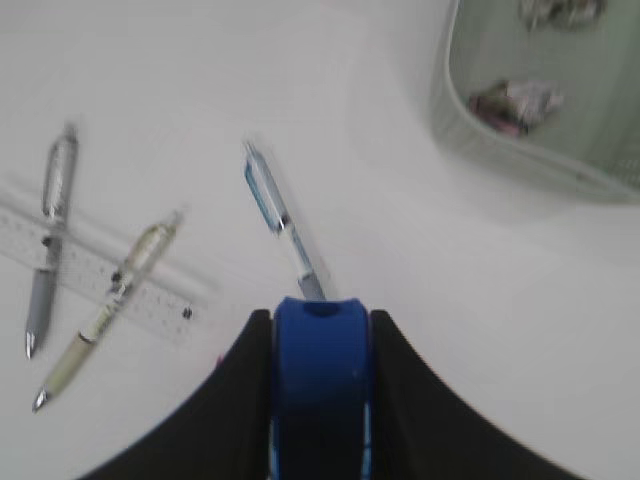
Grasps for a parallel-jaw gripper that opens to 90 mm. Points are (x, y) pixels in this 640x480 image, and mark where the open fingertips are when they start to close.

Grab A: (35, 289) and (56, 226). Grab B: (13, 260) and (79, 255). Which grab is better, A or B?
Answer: B

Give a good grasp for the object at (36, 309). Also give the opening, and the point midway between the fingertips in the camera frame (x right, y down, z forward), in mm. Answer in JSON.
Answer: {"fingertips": [[21, 268], [73, 266]], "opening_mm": 34, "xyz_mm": [-178, 30, 321]}

